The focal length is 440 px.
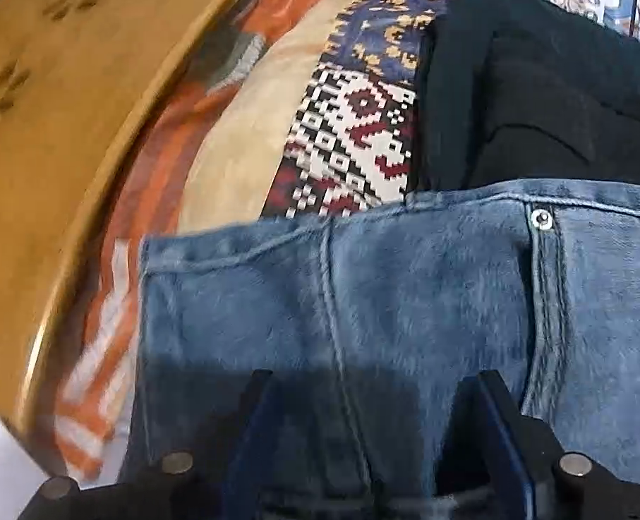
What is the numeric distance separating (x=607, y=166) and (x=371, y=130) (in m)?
0.123

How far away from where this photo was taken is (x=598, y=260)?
0.111 m

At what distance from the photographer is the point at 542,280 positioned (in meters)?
0.111

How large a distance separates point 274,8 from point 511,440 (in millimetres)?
482

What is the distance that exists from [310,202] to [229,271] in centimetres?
6.3

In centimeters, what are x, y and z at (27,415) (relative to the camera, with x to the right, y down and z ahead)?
(-15.5, 7.7, 17.7)

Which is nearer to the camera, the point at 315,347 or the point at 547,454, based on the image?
the point at 547,454

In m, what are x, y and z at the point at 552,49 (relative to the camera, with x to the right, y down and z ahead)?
(0.122, -0.117, 0.192)

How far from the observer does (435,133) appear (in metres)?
0.198

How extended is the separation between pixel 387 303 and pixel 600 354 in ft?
0.209

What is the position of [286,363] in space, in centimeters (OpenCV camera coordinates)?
(-1.0, 2.8, 11.6)

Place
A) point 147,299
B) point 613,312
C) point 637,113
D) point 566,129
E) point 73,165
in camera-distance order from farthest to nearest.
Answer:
1. point 73,165
2. point 637,113
3. point 566,129
4. point 147,299
5. point 613,312

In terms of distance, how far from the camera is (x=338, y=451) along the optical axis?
4.15 inches

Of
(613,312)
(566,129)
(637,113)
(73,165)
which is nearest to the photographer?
(613,312)

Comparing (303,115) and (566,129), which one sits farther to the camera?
(303,115)

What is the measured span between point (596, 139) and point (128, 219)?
265 millimetres

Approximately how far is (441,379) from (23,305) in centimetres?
21.4

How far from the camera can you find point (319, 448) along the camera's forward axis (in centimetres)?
10.7

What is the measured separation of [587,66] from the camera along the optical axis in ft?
0.646

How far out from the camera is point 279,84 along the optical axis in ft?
0.766

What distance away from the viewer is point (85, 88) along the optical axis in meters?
0.260

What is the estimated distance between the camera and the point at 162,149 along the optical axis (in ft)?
0.921

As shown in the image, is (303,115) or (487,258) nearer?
(487,258)
